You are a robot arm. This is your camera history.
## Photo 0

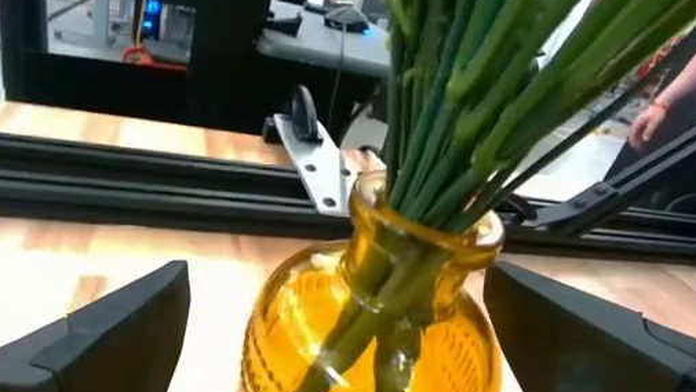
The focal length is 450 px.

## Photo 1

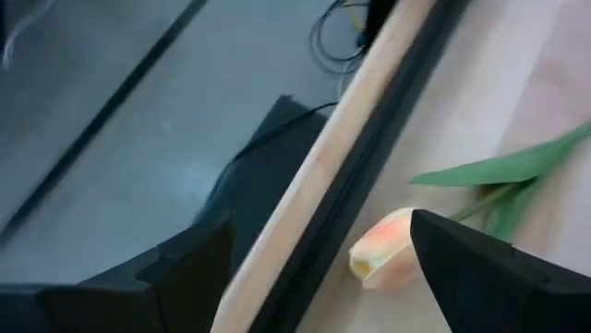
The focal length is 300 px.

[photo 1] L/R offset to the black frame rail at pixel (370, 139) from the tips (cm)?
3.0cm to the right.

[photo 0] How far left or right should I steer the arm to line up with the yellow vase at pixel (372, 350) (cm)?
0.4cm to the right.

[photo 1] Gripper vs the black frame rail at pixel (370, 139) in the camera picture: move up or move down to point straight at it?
Up.

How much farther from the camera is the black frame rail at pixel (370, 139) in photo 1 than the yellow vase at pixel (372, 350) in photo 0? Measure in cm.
8.4cm.

